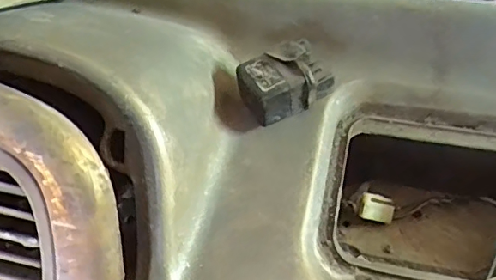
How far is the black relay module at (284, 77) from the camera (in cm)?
32.6
